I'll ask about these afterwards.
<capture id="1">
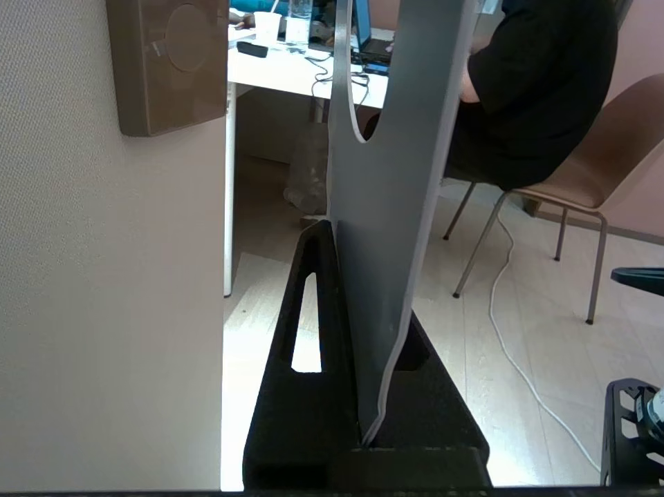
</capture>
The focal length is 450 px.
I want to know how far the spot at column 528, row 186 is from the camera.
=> 1.38 m
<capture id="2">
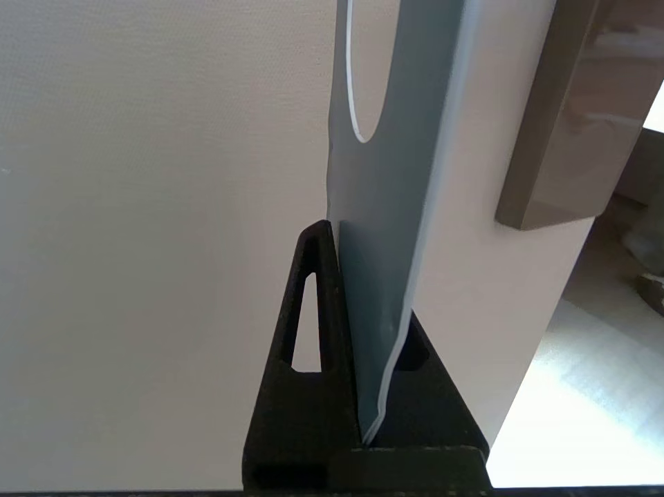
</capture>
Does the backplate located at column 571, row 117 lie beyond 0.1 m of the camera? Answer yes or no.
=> yes
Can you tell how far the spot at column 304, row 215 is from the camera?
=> 0.23 m
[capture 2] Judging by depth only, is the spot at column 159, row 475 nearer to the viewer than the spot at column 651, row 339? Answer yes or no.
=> yes
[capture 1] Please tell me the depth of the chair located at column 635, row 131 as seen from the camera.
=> 1.41 m
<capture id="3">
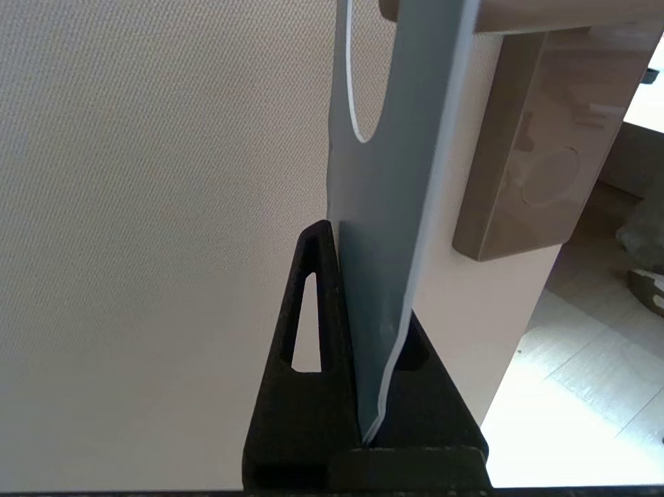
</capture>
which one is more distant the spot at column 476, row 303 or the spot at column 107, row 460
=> the spot at column 476, row 303
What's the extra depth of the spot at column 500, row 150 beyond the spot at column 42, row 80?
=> 0.10 m
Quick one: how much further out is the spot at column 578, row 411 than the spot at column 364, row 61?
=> 1.01 m
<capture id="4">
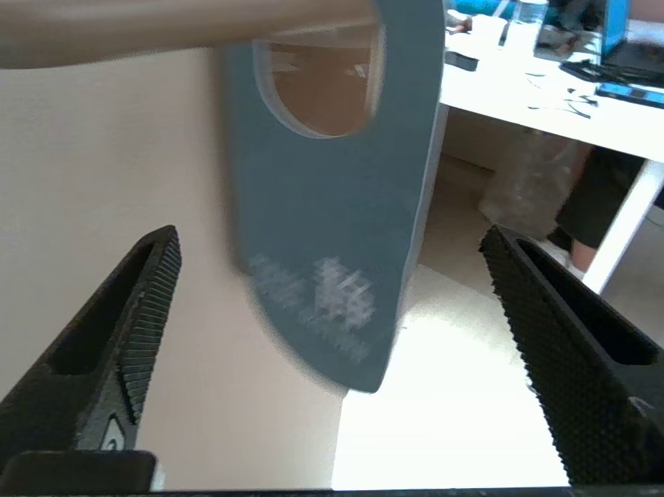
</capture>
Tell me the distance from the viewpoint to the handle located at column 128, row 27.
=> 0.10 m
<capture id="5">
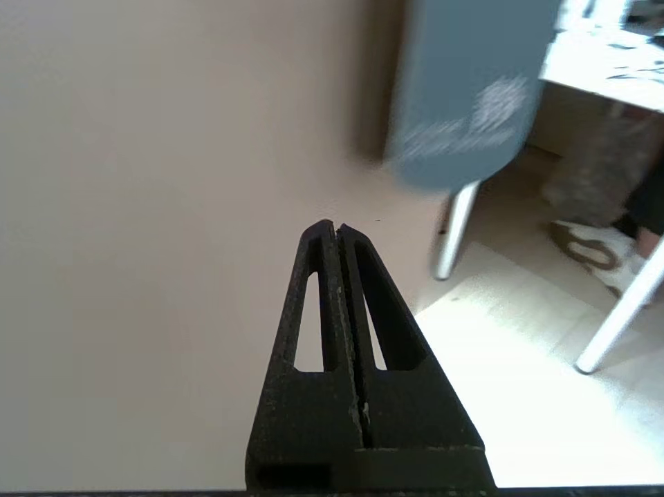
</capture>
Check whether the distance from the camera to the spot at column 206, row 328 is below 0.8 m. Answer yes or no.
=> yes
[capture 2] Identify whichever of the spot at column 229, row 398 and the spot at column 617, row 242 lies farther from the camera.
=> the spot at column 617, row 242
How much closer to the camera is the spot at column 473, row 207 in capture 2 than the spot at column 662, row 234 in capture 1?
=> 1.96 m
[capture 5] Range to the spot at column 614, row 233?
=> 1.52 m
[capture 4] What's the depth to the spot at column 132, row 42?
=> 0.10 m
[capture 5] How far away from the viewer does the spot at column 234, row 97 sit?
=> 0.25 m
